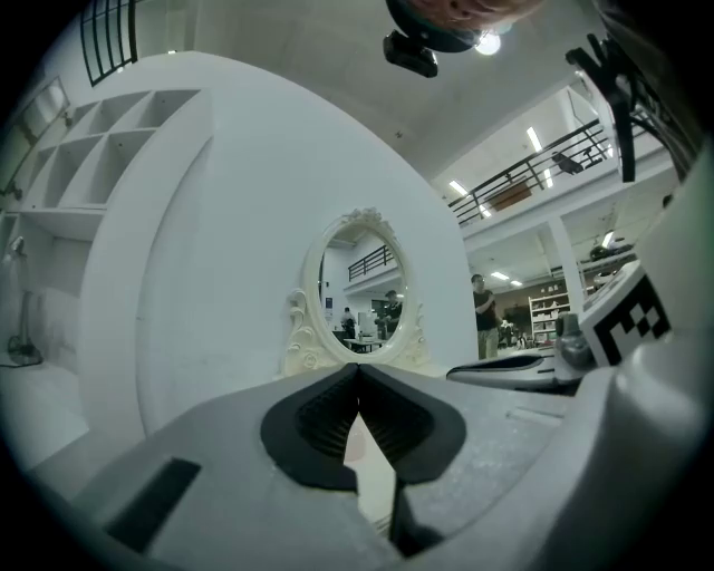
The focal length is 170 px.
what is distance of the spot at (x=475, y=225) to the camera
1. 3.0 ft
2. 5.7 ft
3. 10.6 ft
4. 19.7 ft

3.

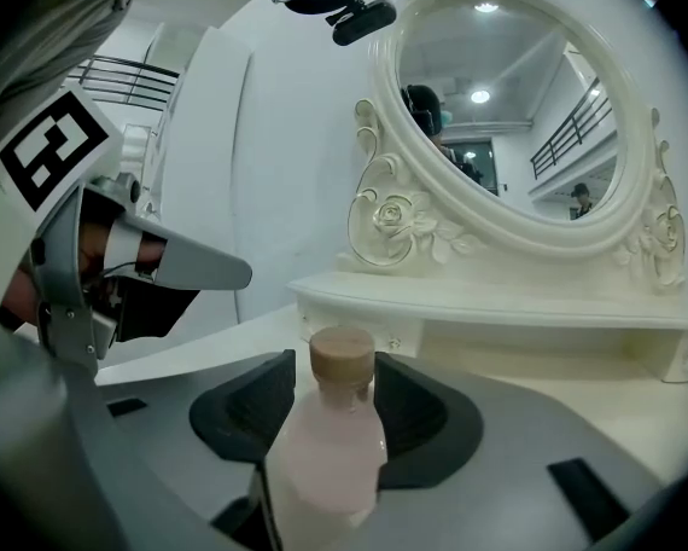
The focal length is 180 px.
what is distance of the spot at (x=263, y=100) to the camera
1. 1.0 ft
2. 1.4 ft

2.

